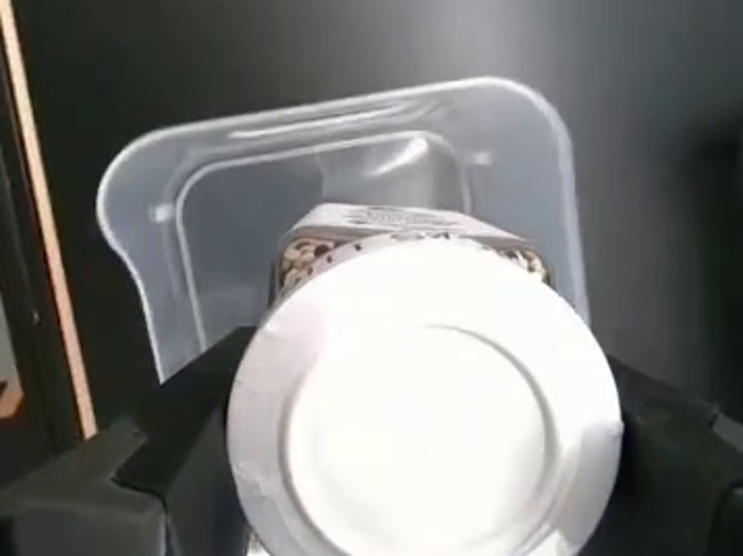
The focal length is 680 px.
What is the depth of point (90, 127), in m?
0.273
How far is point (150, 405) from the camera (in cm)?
7.8
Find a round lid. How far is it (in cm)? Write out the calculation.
Location: (424, 411)
Edge pixels: (229, 449), (615, 394)
Size in the image = sqrt((615 - 229)^2 + (449 - 394)^2) = 390 px
Real size ≈ 4.7 cm
Distance from the camera = focal length * real size / size in the image = 680 * 4.7 / 390 = 8.2 cm
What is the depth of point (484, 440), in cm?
8.4
